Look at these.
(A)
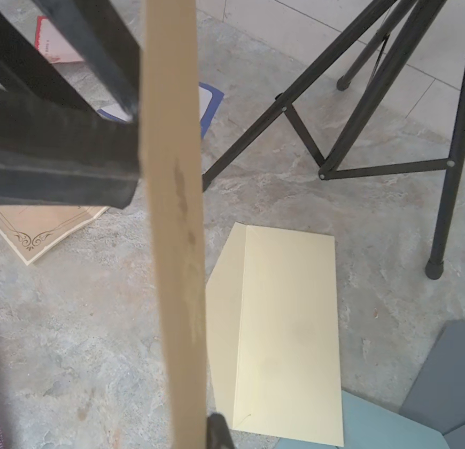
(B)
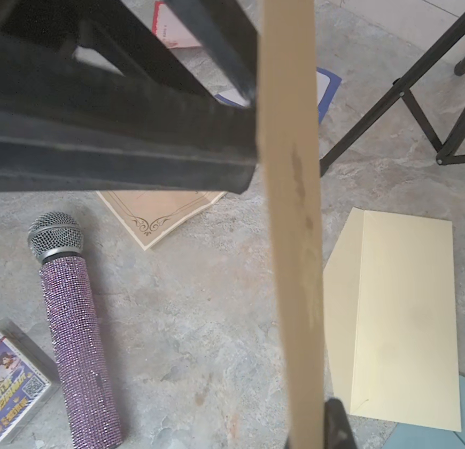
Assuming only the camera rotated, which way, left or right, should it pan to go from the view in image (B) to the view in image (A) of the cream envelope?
right

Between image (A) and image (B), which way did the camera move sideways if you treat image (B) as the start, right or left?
right

